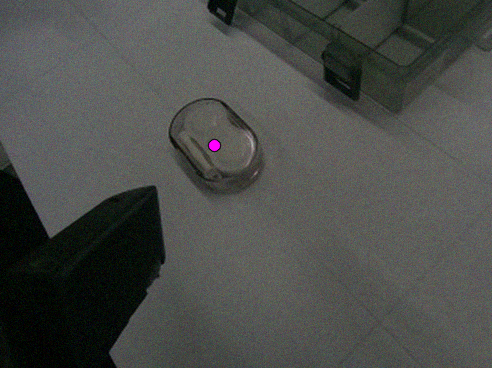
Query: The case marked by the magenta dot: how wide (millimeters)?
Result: 40 mm
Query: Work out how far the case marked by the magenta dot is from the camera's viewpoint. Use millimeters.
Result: 194 mm
